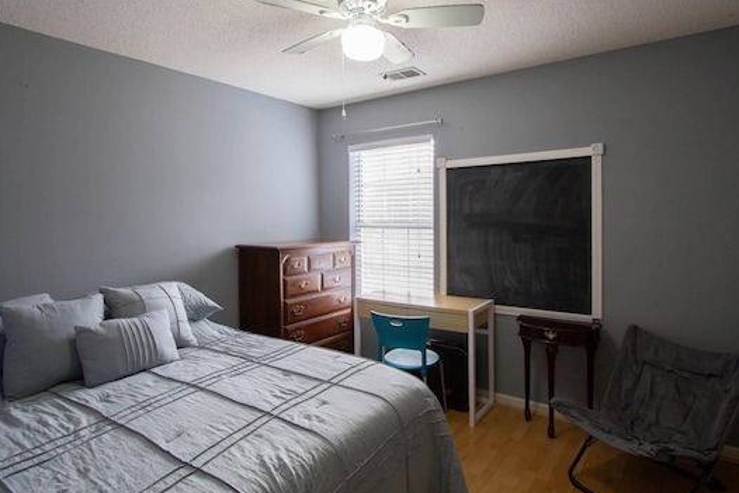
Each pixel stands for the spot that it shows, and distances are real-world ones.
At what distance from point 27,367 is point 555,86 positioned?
340 centimetres

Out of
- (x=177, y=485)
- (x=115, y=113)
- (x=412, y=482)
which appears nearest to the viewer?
(x=177, y=485)

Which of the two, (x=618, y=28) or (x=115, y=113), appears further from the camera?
(x=115, y=113)

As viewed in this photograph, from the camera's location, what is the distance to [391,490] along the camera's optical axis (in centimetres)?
159

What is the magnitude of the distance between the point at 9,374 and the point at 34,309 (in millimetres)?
285

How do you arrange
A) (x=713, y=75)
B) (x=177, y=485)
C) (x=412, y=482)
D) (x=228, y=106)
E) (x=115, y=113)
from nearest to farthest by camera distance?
(x=177, y=485) → (x=412, y=482) → (x=713, y=75) → (x=115, y=113) → (x=228, y=106)

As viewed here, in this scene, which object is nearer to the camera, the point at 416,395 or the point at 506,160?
the point at 416,395

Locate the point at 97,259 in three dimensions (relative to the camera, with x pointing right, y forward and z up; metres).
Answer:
(-1.73, 2.78, -0.07)

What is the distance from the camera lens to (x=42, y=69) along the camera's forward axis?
8.29ft

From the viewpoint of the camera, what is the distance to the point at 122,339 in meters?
2.07

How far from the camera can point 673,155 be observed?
7.93 ft

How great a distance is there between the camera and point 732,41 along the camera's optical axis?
2.21 m

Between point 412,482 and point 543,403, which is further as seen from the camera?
point 543,403

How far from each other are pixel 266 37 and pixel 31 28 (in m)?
1.31

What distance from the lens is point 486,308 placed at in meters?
3.07

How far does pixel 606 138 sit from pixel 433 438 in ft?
7.26

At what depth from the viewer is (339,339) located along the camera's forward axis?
3640 millimetres

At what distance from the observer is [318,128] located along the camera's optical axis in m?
4.21

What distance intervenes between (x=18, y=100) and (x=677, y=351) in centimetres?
405

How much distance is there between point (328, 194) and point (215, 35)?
1920 mm

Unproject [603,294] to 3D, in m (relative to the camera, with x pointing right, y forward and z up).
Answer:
(1.60, 2.70, -0.32)

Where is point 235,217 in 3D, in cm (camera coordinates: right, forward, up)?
(-112, 354, 26)

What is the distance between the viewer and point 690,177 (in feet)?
7.78
